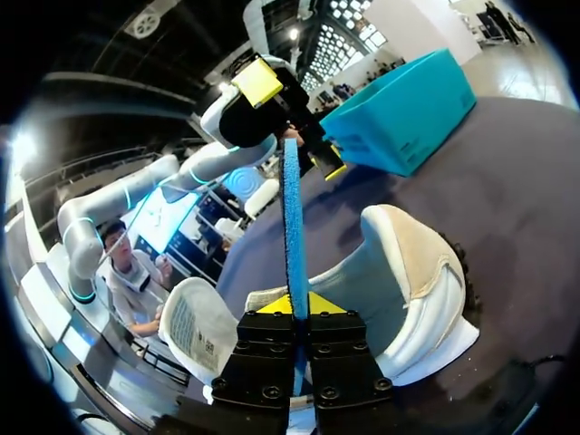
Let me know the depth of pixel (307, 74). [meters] Looks like 5.854 meters.
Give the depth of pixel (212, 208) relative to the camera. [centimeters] About 460.0 centimeters from the camera.
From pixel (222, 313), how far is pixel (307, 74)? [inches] It comes to 323.9 inches.
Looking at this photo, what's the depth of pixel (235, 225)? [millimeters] 4001 millimeters, roughly.
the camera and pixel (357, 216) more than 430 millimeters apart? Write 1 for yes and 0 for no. 0
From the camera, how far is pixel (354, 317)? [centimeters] The depth is 7.8 centimeters.
